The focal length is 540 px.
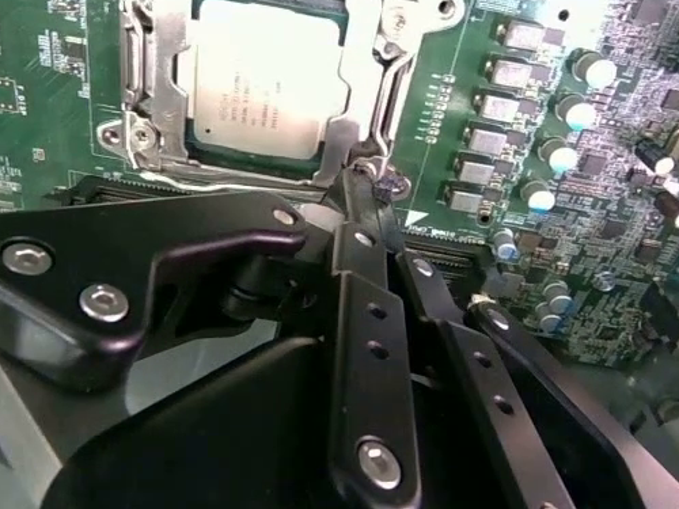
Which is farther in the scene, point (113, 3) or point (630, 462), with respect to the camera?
point (113, 3)

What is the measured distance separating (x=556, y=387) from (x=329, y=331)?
4.8cm

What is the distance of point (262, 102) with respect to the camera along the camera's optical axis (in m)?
0.154

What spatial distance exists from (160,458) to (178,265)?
3.5cm

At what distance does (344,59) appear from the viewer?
14.8 centimetres

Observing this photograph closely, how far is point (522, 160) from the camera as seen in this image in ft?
0.561

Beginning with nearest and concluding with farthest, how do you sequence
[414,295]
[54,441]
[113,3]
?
1. [54,441]
2. [414,295]
3. [113,3]

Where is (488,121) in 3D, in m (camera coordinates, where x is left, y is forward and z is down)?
(-0.044, 0.162, -0.040)

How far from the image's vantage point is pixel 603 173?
173 mm

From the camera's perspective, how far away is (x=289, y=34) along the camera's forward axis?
0.144m

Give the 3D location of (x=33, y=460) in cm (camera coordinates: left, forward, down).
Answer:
(3.7, 6.4, 2.5)

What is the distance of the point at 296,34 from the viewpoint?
14.4 cm

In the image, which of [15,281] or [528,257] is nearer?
[15,281]

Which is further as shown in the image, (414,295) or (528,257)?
(528,257)

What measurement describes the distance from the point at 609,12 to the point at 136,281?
5.61 inches

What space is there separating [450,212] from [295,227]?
0.085 meters

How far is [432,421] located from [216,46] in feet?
0.375

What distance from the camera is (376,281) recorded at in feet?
0.345

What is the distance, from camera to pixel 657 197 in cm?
17.5

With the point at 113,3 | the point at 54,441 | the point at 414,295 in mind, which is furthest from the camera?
the point at 113,3

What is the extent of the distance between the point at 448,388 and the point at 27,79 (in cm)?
15.4

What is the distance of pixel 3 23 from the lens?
0.492 ft

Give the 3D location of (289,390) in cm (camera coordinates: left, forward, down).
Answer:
(0.7, 7.8, 2.0)
